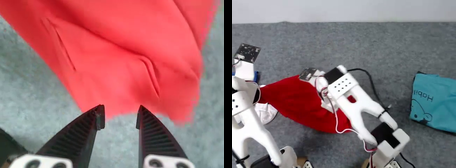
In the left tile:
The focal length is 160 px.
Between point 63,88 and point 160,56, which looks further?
point 63,88

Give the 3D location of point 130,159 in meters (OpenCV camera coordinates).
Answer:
(0.023, 0.117, 0.246)

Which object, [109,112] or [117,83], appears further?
[109,112]

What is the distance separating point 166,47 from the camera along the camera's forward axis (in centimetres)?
16.3

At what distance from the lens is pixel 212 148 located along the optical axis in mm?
230

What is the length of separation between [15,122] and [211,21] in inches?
10.46

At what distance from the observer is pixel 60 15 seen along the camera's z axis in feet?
0.498

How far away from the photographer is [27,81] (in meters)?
0.189

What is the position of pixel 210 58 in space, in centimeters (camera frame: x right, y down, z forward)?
(10.3, -2.8, 17.1)

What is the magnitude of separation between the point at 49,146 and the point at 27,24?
0.434 feet

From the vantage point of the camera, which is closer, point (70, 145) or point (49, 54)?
point (70, 145)

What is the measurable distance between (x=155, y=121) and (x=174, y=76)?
0.260 ft

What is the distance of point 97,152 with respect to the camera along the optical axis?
241 mm

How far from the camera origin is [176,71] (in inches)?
6.59

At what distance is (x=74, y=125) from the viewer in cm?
10.3

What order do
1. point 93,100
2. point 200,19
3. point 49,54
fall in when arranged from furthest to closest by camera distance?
point 93,100 → point 49,54 → point 200,19

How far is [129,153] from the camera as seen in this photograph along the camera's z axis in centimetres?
24.0

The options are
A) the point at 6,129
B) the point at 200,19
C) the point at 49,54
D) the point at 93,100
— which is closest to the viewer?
the point at 200,19

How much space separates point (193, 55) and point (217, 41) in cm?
2.8

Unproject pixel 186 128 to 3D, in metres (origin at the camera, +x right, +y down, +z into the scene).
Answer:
(0.096, 0.060, 0.215)

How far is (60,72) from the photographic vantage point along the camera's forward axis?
0.183 meters

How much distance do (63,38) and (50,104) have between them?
0.089 metres

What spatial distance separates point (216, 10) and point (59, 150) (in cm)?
17.7
